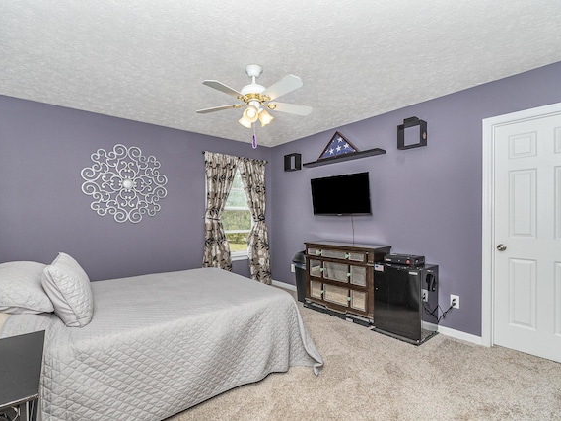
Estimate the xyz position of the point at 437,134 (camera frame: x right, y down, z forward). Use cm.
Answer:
(170, -82, 312)

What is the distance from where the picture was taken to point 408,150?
3379mm

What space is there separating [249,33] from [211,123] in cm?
212

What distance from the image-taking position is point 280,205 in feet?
16.7

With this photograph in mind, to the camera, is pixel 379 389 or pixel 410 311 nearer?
pixel 379 389

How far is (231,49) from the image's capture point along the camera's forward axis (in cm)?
213

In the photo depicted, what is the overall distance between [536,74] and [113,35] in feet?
11.2

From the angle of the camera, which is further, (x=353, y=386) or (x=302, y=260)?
(x=302, y=260)

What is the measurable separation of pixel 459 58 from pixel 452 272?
202 centimetres

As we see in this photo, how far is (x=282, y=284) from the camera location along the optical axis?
504cm

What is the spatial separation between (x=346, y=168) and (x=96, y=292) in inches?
128

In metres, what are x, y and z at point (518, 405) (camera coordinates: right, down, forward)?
(1.57, 1.29, 1.91)

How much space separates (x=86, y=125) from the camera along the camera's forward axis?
3461mm

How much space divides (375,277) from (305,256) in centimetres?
109

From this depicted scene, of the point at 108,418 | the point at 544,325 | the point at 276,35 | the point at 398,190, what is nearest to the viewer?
the point at 108,418

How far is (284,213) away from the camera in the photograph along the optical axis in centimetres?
502

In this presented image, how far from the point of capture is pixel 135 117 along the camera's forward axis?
3.69m

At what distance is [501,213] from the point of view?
2.74 metres

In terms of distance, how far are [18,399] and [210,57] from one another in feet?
7.39

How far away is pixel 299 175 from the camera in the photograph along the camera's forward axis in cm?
473

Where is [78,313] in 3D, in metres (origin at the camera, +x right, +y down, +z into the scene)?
(-1.20, 0.61, 1.71)

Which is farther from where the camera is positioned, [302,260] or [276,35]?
[302,260]

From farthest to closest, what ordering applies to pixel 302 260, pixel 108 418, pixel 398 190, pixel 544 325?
pixel 302 260 > pixel 398 190 > pixel 544 325 > pixel 108 418
